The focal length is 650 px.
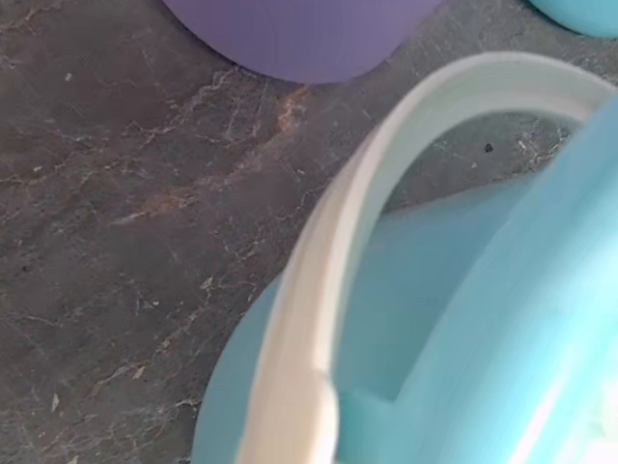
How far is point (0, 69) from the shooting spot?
29.9 cm

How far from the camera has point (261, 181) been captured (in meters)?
0.323

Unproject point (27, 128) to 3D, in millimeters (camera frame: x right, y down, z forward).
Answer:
(-118, -39, 294)

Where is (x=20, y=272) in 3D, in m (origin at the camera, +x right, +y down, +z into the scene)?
(-0.115, 0.017, 0.273)

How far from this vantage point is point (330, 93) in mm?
353

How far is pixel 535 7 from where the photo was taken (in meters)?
0.431

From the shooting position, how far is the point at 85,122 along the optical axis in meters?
0.303

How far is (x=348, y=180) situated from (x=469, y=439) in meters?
0.047

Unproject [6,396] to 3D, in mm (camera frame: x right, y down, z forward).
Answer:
(-116, 61, 255)

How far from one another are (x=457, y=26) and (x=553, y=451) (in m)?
0.372

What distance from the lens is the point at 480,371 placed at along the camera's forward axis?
0.202 feet

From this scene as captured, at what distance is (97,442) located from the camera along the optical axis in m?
0.260

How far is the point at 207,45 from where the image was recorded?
1.106 ft

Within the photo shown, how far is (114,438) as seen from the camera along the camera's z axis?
262 millimetres
